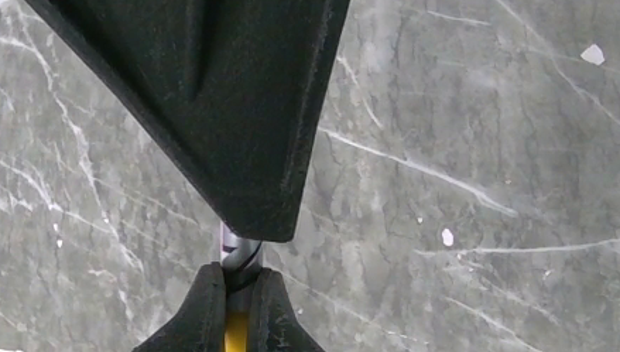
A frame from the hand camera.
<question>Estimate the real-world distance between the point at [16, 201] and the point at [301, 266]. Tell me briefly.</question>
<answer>About 195 mm, straight-line.</answer>
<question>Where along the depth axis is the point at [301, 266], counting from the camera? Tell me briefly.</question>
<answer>The depth is 313 mm.</answer>
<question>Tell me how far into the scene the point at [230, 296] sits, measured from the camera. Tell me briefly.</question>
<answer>120 mm or so.</answer>
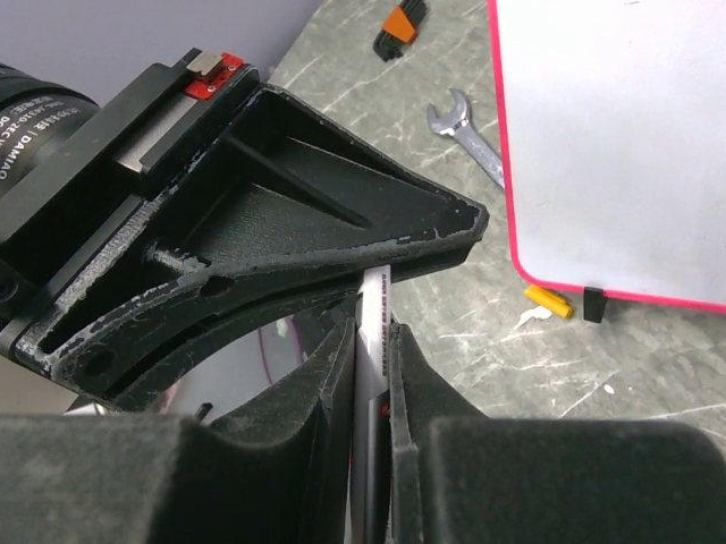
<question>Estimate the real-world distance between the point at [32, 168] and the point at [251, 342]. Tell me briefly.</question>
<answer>About 532 mm, straight-line.</answer>
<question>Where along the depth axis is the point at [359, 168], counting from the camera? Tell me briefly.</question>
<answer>The depth is 158 mm.</answer>
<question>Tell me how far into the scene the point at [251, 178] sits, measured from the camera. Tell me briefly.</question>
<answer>154 mm or so.</answer>
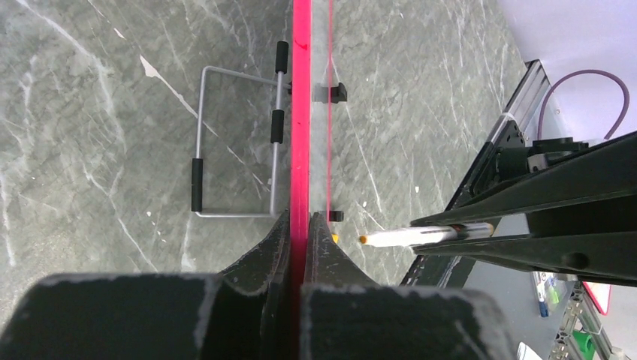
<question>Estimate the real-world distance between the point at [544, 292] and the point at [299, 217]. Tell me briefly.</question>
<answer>About 805 mm, straight-line.</answer>
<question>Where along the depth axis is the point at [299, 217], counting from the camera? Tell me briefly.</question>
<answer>The depth is 115 mm.</answer>
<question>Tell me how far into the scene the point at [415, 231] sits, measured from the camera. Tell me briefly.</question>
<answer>186 mm or so.</answer>
